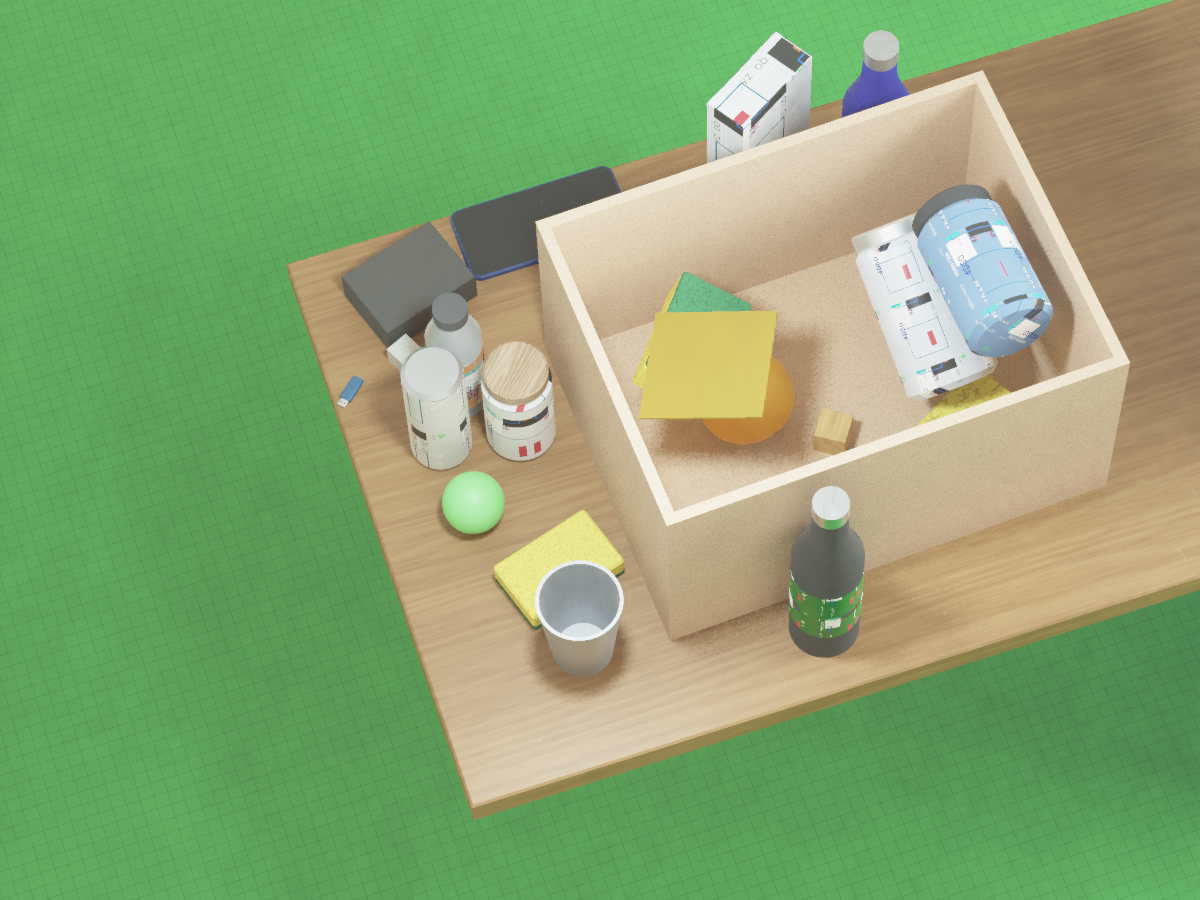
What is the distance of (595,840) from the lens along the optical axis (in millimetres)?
4170

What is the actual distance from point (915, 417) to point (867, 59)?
0.32 m

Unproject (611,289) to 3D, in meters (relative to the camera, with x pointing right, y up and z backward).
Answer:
(0.010, 0.137, -3.389)

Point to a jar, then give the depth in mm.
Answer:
(981, 271), 3225 mm

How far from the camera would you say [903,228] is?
332.0 cm

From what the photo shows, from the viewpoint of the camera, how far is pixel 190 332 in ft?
14.64

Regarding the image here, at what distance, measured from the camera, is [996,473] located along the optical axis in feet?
10.76

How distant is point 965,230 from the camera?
324.5cm

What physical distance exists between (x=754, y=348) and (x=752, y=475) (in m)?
0.16

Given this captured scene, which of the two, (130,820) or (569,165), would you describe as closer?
(130,820)

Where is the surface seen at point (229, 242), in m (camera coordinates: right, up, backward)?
(-0.423, 0.237, -4.515)

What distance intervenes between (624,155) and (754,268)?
112.4 centimetres

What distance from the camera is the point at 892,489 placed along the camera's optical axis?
10.599ft

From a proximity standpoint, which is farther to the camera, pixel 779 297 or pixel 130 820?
pixel 130 820

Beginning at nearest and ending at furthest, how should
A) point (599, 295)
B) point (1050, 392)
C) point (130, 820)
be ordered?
point (1050, 392), point (599, 295), point (130, 820)

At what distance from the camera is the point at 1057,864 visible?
414.4 centimetres

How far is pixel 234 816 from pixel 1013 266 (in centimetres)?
132.1

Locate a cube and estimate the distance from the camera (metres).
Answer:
[832, 432], 3.380 metres

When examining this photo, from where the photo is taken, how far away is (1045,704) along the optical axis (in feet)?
13.87
